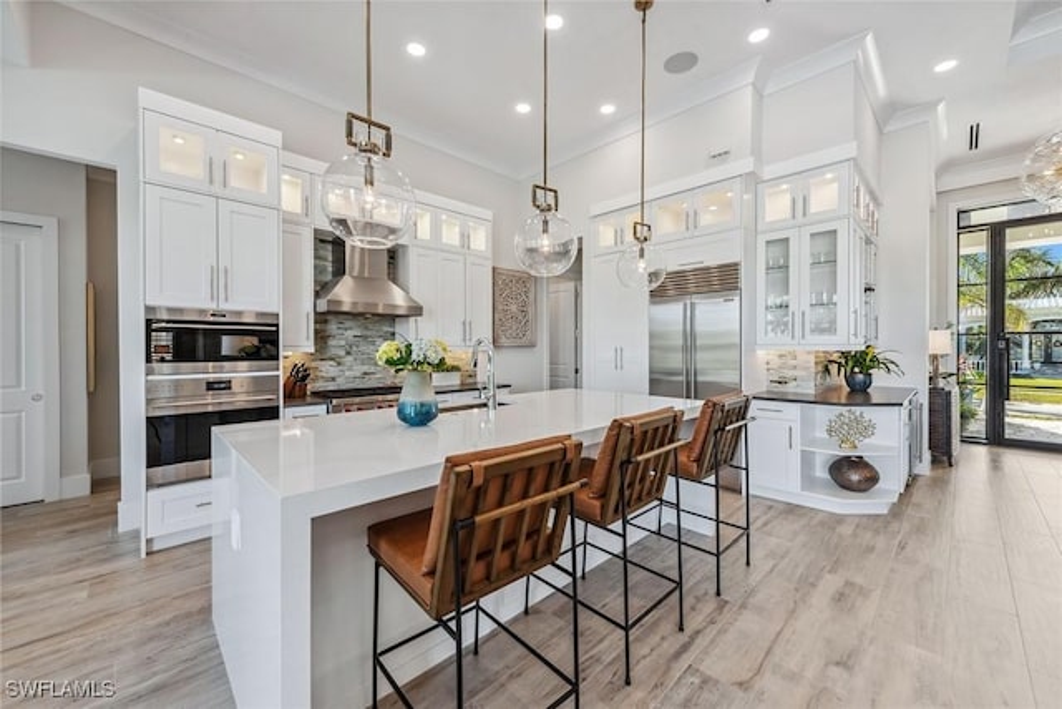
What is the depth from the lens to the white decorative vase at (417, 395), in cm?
212.1
